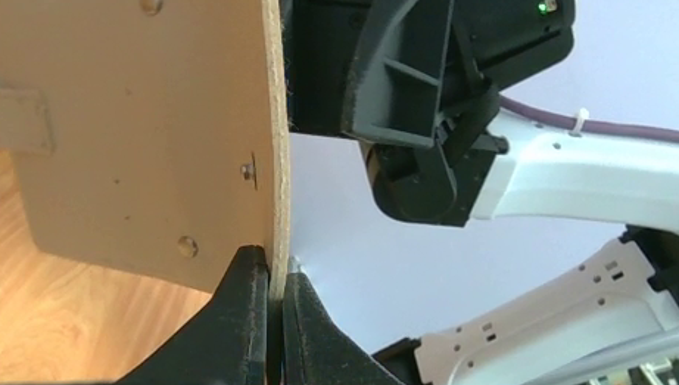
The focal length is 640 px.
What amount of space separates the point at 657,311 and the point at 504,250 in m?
0.385

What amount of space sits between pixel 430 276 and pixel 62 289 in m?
0.598

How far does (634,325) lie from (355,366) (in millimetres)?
443

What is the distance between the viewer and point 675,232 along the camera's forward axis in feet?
1.386

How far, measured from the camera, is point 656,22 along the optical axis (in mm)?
736

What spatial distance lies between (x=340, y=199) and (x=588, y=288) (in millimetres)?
391

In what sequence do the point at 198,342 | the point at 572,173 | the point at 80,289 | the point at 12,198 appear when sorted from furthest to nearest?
the point at 572,173 > the point at 80,289 > the point at 12,198 > the point at 198,342

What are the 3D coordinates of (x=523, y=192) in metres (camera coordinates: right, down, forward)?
(0.107, 0.000, 0.385)

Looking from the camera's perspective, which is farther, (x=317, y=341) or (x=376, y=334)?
(x=376, y=334)

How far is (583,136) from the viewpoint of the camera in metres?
0.394

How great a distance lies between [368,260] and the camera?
34.06 inches

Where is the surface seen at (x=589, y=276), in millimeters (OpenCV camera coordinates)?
(186, 63, 493)

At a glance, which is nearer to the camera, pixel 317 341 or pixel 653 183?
pixel 317 341

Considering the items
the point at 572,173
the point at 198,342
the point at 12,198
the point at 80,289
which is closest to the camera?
the point at 198,342

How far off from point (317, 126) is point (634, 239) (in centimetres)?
33.3

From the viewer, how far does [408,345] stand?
0.552 m

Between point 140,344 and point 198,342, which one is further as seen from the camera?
point 140,344

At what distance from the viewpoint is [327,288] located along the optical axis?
0.886m

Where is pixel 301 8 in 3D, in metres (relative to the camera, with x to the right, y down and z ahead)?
(-0.014, -0.066, 0.229)

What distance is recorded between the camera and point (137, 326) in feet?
1.330

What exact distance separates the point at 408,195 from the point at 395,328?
590mm

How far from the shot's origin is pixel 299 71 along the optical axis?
0.784ft

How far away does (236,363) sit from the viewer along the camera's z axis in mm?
87
